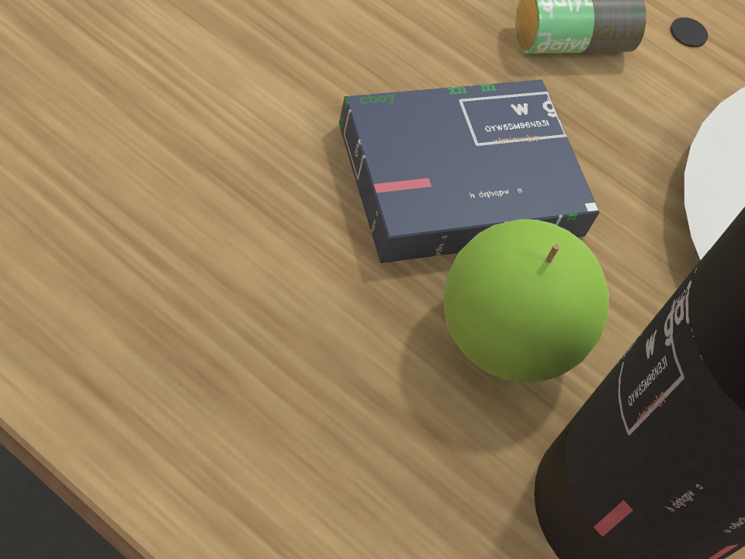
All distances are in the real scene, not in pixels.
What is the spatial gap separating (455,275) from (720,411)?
5.98 inches

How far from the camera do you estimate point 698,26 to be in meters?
0.583

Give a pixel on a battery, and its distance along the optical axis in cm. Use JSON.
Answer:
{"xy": [580, 26], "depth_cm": 53.1}

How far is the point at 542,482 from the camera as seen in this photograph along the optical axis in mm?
409

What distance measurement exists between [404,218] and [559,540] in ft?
0.499

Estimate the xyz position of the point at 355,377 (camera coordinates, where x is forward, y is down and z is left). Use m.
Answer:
(0.433, 0.042, 0.007)

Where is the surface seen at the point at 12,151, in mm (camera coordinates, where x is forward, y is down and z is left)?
(464, -58, 163)

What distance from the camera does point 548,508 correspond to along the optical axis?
40.2cm

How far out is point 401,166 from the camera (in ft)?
1.538

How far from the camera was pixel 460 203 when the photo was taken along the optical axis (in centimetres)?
46.3

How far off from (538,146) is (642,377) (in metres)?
0.192

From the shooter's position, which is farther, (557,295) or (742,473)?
(557,295)

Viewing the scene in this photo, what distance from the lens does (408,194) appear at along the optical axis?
1.513 ft

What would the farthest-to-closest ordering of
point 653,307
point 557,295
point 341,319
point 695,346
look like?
1. point 653,307
2. point 341,319
3. point 557,295
4. point 695,346

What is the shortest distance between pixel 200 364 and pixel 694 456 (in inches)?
8.13

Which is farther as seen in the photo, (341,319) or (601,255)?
(601,255)

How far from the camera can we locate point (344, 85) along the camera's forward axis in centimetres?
51.8

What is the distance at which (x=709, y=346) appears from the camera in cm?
28.2
